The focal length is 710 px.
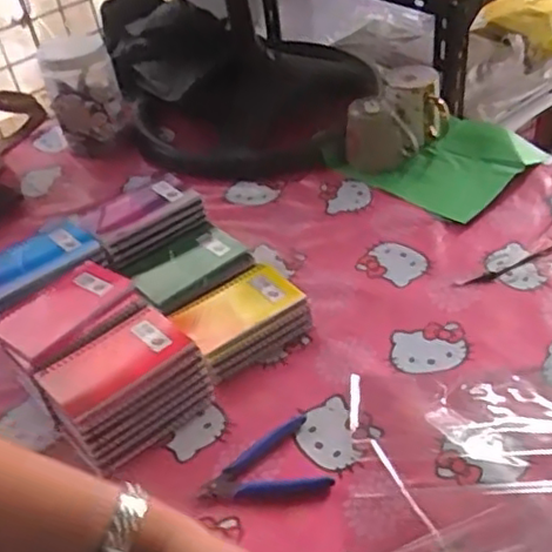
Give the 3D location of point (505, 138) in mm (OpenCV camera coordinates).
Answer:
(323, -192, 973)

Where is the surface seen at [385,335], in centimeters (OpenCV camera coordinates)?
(12.2, 6.6, 76.6)

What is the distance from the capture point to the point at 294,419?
0.702 m

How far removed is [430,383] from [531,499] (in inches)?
6.30

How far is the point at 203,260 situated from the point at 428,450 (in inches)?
16.83

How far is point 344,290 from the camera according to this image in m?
0.835

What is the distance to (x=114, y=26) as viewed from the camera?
3.977ft

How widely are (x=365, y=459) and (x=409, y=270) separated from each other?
0.273 meters

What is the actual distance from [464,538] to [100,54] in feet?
2.864

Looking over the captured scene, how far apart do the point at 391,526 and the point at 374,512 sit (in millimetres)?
21

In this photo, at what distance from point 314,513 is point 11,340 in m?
0.358

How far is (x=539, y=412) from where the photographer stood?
655 millimetres

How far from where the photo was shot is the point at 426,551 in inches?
22.39

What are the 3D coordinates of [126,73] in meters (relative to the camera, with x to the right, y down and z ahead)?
(-0.229, -0.317, 1.170)

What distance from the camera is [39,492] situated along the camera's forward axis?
42.1 centimetres

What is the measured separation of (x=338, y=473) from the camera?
2.110 feet

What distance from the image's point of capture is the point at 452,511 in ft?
1.944

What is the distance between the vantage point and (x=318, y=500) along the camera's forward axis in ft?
2.054
